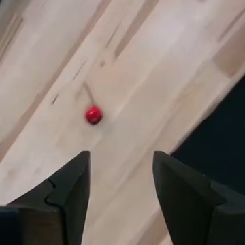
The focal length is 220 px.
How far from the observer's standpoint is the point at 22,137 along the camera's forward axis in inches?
10.62

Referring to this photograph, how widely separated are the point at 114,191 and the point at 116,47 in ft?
0.623

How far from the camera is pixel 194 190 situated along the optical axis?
0.069m

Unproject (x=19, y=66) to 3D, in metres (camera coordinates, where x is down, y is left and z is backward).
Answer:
(-0.065, 0.121, -0.250)

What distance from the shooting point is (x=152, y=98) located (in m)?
0.283

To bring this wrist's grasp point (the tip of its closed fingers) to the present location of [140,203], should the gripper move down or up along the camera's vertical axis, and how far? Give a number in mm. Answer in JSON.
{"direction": "down", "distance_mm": 95}

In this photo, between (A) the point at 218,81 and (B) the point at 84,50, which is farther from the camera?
(A) the point at 218,81

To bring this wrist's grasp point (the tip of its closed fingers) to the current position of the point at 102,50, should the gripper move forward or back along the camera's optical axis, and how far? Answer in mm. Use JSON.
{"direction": "forward", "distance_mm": 150}

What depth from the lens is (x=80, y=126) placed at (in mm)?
278

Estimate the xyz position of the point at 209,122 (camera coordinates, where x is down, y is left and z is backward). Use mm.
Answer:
(1, -115, -300)

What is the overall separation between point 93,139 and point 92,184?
65mm

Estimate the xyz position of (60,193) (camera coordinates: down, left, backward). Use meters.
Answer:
(0.021, 0.018, -0.063)

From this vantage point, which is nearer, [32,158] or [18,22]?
[18,22]

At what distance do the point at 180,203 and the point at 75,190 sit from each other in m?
0.037

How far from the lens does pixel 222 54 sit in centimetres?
28.3

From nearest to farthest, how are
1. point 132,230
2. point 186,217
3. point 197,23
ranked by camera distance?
point 186,217 → point 197,23 → point 132,230

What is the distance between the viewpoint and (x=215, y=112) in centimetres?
29.8

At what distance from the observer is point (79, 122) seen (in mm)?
276

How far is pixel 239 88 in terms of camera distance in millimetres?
294

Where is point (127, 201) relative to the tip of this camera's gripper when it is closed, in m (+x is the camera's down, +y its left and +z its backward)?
(0.091, -0.005, -0.203)

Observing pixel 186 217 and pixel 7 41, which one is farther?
pixel 7 41

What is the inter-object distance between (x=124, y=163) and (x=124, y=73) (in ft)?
0.388

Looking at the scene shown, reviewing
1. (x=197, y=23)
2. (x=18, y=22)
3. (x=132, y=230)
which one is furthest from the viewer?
(x=132, y=230)

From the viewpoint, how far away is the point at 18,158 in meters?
0.276

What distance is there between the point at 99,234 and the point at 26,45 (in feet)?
0.902

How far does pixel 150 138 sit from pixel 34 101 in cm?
15.5

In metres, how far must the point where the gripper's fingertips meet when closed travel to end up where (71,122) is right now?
0.179
